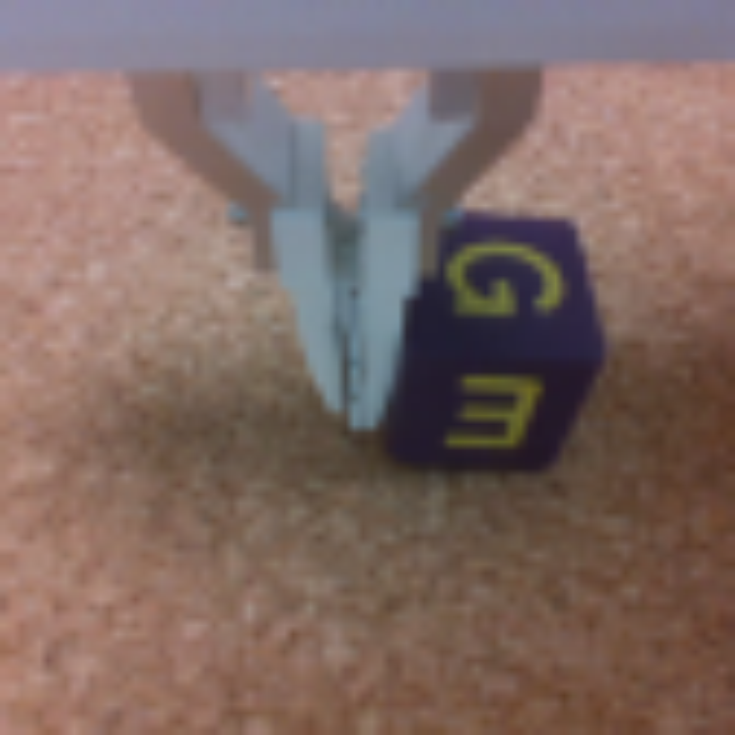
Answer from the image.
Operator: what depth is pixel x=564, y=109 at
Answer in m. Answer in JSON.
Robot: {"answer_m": 0.26}
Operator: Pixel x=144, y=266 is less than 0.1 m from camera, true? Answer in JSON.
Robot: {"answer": false}
